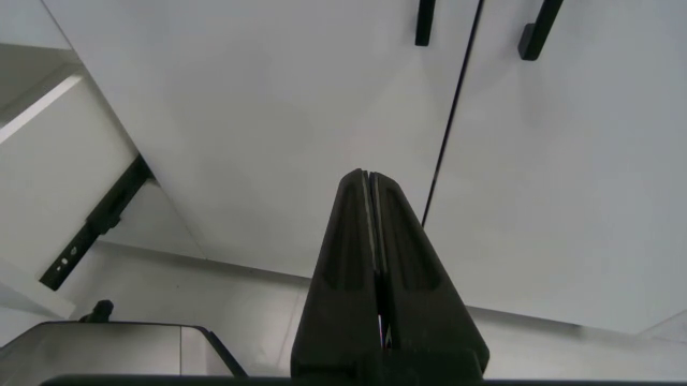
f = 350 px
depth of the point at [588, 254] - 0.528 m
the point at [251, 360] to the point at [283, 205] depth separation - 0.144 m
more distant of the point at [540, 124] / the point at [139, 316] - the point at [139, 316]
